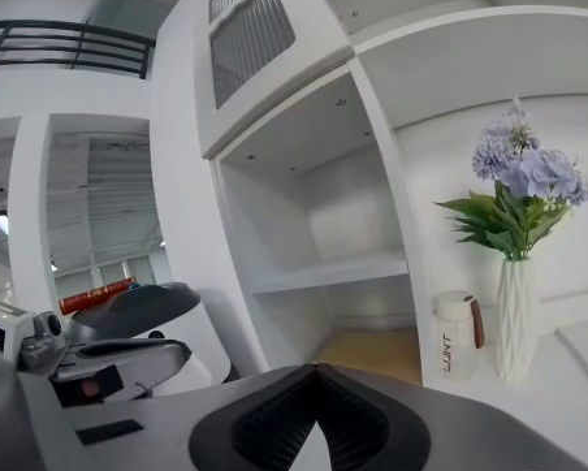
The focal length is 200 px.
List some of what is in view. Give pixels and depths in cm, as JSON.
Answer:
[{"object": "small white tumbler", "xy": [454, 337], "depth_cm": 22.0}]

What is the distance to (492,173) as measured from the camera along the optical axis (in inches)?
6.36

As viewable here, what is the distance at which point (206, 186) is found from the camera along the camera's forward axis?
2.664 ft

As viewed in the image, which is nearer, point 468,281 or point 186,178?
point 468,281

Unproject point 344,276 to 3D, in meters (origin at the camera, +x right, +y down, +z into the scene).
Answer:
(0.060, 0.049, 0.227)

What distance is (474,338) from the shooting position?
0.660 ft

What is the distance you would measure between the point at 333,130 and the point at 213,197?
1.947ft

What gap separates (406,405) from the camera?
4.7 cm

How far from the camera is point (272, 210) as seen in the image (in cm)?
42.7

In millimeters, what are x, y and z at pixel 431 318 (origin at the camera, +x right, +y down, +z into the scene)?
(147, 87, 168)

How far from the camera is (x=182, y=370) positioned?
50.5 cm

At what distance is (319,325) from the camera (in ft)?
1.47

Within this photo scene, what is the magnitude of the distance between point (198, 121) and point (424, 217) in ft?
1.61

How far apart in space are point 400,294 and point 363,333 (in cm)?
13.2

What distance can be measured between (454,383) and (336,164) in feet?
1.74

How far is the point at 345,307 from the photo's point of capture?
491 millimetres

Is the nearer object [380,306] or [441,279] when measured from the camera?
[441,279]
